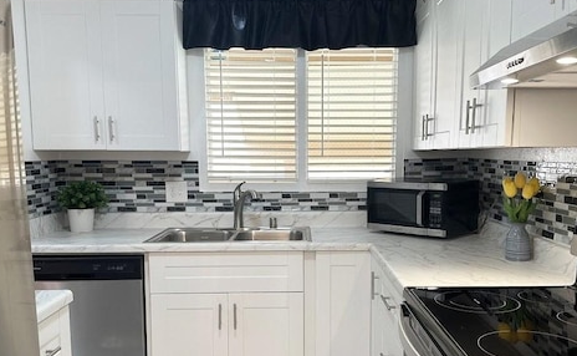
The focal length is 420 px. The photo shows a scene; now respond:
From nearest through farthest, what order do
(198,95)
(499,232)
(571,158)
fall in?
(571,158) < (499,232) < (198,95)

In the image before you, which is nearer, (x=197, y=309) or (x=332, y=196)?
(x=197, y=309)

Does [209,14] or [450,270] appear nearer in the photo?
[450,270]

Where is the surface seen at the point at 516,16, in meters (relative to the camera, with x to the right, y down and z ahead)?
(0.72, -0.51, 1.28)

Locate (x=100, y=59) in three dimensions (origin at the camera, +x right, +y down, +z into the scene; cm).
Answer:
(-103, -65, 237)

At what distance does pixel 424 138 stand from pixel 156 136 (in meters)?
1.49

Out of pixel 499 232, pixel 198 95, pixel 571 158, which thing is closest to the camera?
pixel 571 158

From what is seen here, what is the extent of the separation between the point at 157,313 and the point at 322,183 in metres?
1.19

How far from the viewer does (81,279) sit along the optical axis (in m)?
2.16

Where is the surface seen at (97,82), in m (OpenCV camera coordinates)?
(-1.05, -0.53, 2.38)

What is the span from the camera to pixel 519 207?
1753 mm

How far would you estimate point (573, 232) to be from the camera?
147 centimetres

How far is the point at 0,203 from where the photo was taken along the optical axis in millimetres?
934

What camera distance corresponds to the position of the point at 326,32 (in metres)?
2.44

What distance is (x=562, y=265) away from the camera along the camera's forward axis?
1.60 m

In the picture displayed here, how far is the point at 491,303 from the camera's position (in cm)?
132

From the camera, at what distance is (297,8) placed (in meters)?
2.43

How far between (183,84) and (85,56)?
1.74ft

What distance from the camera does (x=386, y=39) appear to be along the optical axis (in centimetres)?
241

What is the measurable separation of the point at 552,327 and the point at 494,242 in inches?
41.7

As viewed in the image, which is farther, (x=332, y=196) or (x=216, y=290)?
(x=332, y=196)

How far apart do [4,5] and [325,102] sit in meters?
1.85

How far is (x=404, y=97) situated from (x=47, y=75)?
2.05 m
